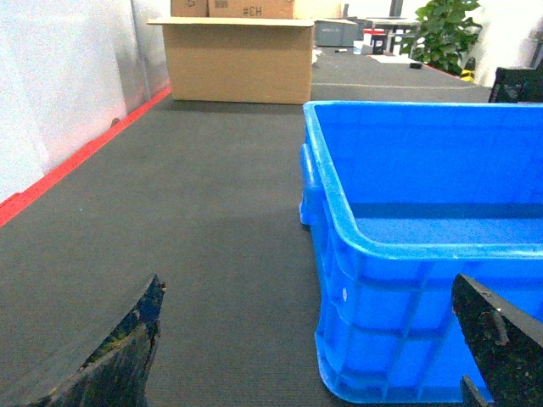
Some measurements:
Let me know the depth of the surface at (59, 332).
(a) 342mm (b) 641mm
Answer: a
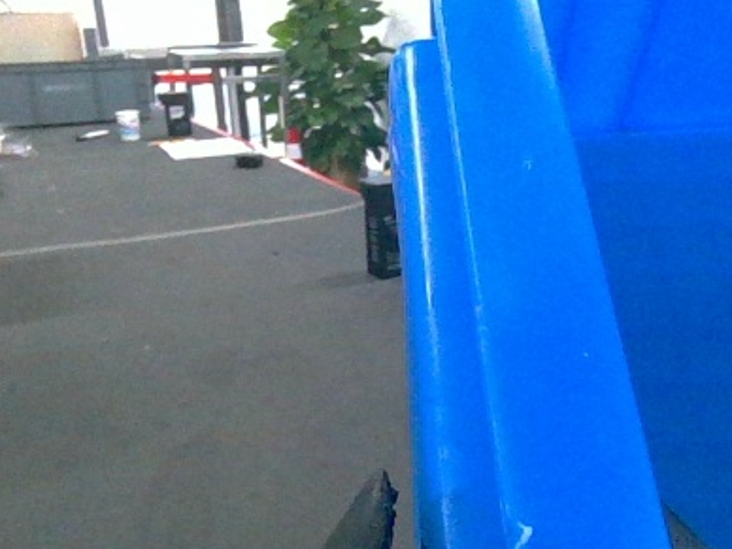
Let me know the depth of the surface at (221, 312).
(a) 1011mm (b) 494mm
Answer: a
